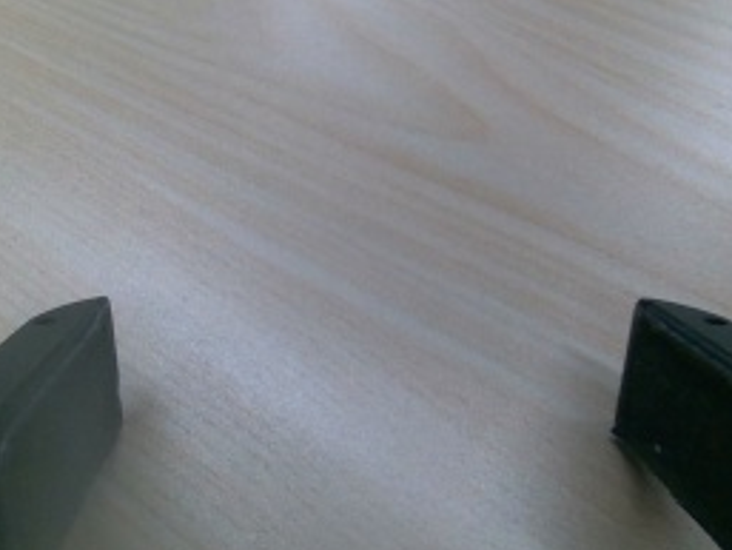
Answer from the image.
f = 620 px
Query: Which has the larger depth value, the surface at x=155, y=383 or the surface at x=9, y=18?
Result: the surface at x=9, y=18
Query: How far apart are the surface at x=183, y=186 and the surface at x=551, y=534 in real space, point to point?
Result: 94 mm
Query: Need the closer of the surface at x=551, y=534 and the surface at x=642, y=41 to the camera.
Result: the surface at x=551, y=534
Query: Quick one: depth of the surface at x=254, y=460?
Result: 101 mm
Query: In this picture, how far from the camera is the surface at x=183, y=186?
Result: 127 mm
